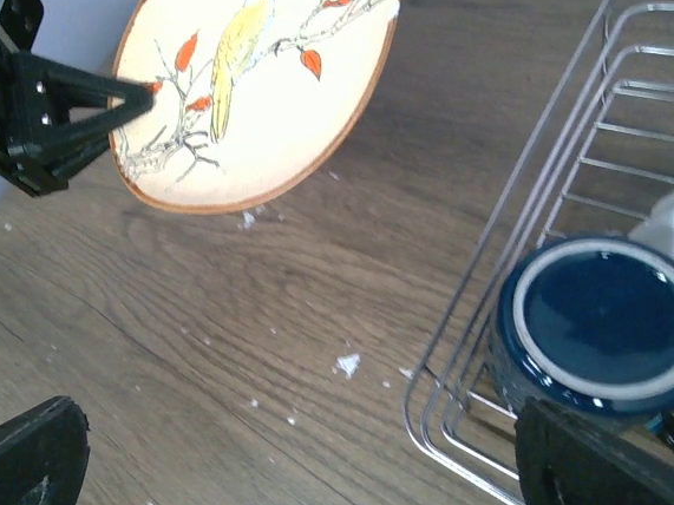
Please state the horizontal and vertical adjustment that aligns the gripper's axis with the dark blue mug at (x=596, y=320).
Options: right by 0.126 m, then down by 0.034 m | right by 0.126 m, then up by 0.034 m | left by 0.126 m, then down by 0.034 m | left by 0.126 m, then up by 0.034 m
right by 0.126 m, then down by 0.034 m
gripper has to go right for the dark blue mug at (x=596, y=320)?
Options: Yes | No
Yes
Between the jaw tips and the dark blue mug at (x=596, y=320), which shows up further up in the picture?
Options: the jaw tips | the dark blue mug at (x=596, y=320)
the dark blue mug at (x=596, y=320)
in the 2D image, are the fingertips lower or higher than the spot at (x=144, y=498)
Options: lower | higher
higher
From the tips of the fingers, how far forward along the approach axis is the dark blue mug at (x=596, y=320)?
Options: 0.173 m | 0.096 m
0.096 m
